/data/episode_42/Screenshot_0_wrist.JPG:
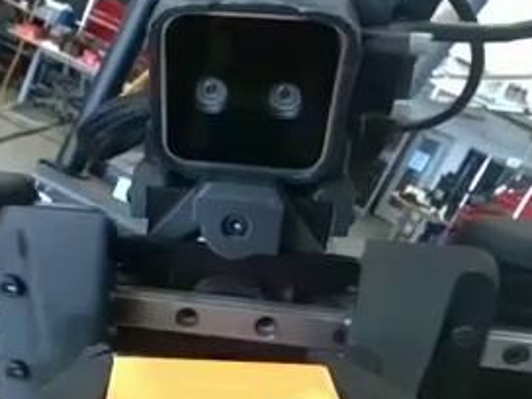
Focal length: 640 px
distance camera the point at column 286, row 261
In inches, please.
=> The photo places the point at column 286, row 261 at a depth of 6.5 inches.
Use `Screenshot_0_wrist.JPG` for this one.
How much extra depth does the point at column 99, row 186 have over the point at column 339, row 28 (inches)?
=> The distance from the camera to the point at column 99, row 186 exceeds that to the point at column 339, row 28 by 33.5 inches.
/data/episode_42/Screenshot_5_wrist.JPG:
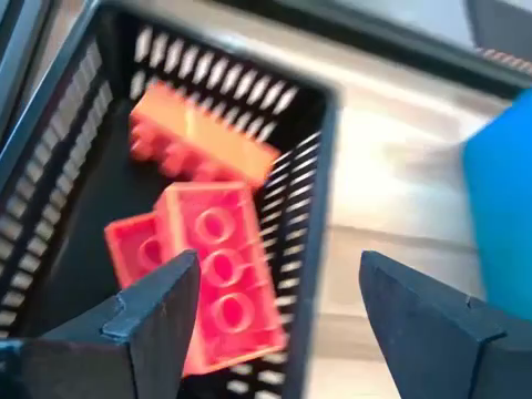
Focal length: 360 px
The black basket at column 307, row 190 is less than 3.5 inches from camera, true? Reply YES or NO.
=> NO.
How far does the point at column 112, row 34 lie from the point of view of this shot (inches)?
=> Measured from the camera, the point at column 112, row 34 is 6.1 inches away.
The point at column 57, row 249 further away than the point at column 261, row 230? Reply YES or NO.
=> NO.
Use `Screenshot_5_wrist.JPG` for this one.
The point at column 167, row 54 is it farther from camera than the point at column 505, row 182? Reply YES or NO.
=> NO.
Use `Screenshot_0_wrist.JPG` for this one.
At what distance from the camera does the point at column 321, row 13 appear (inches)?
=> Relative to the camera, the point at column 321, row 13 sits at a depth of 5.8 inches.
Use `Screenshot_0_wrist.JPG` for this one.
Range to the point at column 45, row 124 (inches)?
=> The camera depth at the point at column 45, row 124 is 210.4 inches.
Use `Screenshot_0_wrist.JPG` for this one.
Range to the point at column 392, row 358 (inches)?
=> Relative to the camera, the point at column 392, row 358 sits at a depth of 5.4 inches.
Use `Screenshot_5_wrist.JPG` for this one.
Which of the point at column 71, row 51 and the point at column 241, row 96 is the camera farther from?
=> In terms of distance to the camera, between the point at column 71, row 51 and the point at column 241, row 96 the larger belongs to the point at column 241, row 96.
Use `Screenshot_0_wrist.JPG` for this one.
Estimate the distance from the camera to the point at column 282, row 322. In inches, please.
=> The range from the camera to the point at column 282, row 322 is 6.2 inches.
